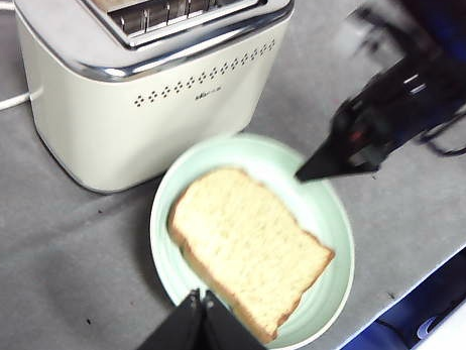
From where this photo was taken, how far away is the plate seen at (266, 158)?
The depth is 494 millimeters.
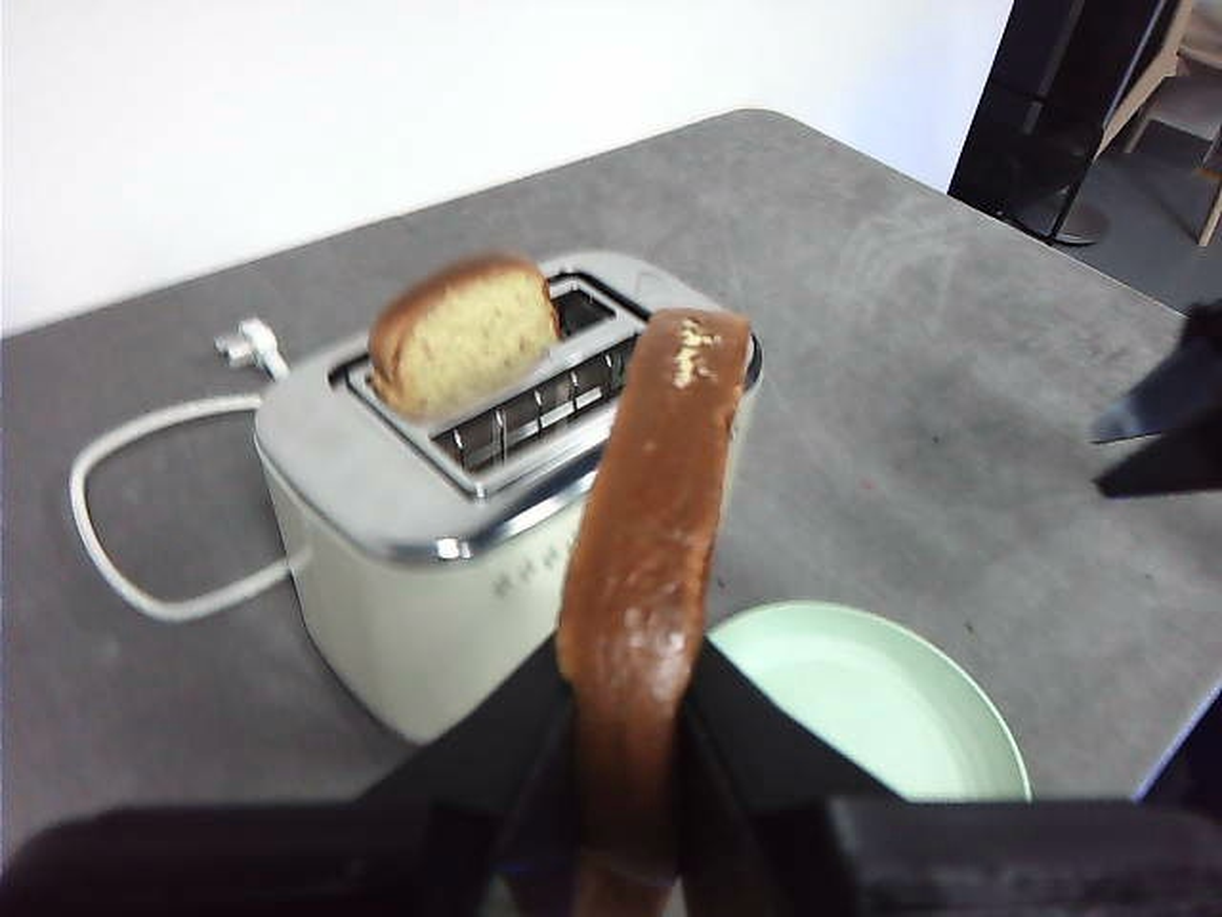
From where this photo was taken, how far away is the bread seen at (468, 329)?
The depth is 424 millimeters.
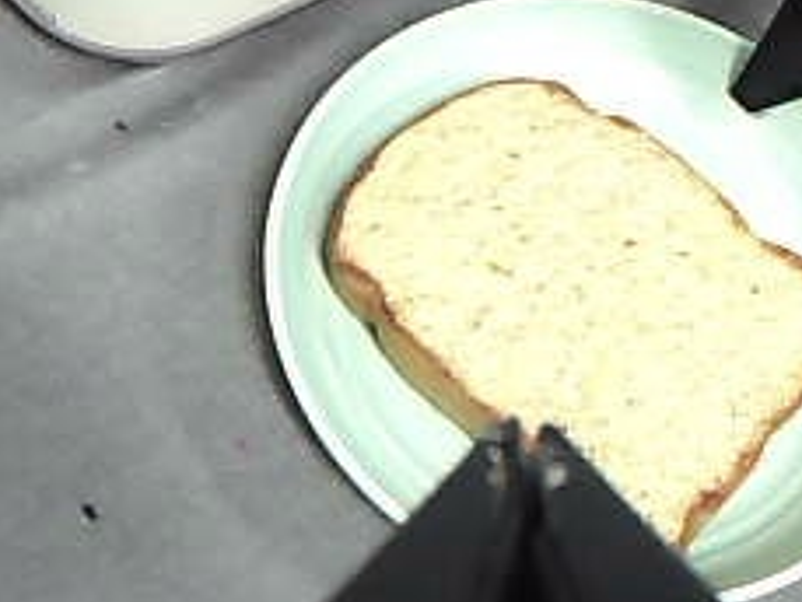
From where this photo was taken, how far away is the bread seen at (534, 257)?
The depth is 464 millimeters.
